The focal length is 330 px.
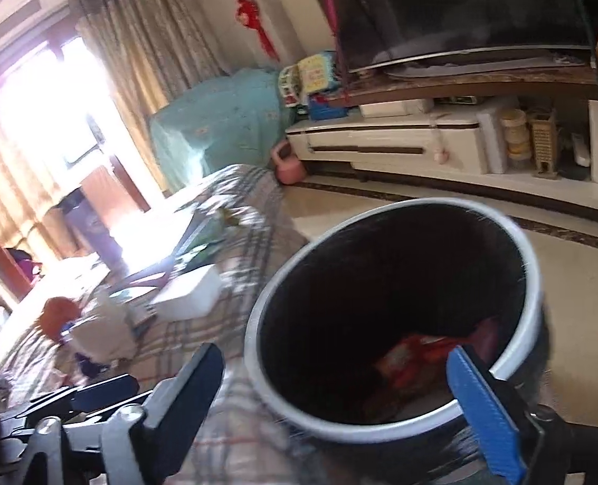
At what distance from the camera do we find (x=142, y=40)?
2.022 m

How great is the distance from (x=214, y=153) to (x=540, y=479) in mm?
1834

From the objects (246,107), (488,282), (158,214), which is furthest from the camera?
(246,107)

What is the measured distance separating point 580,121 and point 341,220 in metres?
1.047

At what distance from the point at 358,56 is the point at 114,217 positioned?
3.329 m

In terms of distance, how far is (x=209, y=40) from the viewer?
234.0 cm

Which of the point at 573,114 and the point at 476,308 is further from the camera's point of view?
the point at 573,114

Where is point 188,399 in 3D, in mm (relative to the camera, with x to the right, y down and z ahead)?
(-34, 46, 85)

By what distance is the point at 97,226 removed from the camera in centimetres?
58.8

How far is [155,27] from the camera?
2049 millimetres

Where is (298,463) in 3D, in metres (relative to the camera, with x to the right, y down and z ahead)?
(-0.004, 0.141, 0.174)

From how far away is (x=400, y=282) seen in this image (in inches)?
11.89

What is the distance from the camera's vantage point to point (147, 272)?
44.1cm

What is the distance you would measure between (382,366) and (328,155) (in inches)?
57.20

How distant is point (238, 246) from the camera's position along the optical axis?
0.408 m

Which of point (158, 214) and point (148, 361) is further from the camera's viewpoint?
point (158, 214)

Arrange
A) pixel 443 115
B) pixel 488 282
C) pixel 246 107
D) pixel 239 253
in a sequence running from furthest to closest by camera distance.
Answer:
pixel 246 107 → pixel 443 115 → pixel 239 253 → pixel 488 282

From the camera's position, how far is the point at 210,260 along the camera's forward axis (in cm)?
41.1

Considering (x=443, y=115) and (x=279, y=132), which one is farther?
(x=279, y=132)

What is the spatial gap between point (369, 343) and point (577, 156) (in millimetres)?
955

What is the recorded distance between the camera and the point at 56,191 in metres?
3.030

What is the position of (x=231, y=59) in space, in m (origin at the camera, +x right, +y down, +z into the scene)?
(-0.603, -1.543, 2.405)

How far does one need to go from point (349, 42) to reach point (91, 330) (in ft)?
4.737
